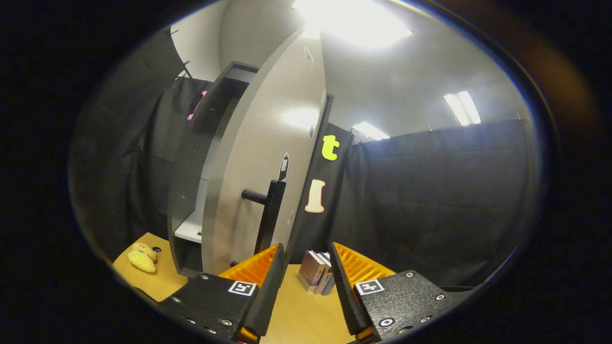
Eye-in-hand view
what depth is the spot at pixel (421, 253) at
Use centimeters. The spot at pixel (421, 253) sits about 63 centimetres away.
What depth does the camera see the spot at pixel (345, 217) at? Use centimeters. 130 centimetres from the camera.
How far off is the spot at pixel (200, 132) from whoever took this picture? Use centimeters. Its depth is about 40 centimetres.
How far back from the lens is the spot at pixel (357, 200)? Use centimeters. About 129 centimetres from the camera.
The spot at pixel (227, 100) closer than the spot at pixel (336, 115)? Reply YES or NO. YES.
